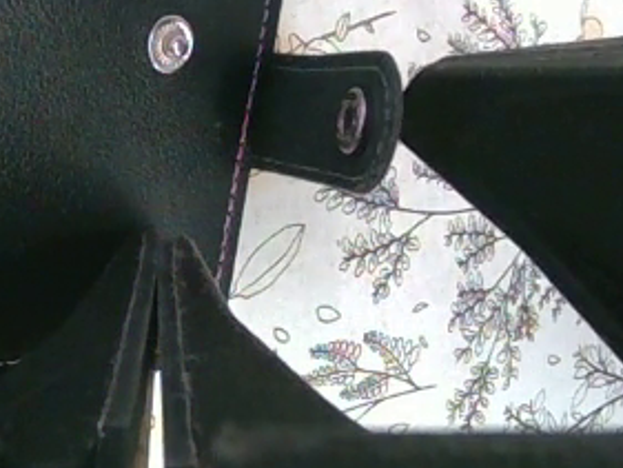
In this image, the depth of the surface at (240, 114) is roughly 15.5 cm.
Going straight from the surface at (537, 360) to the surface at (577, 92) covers 13.8 cm.
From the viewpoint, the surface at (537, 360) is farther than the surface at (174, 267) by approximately 12.8 cm.
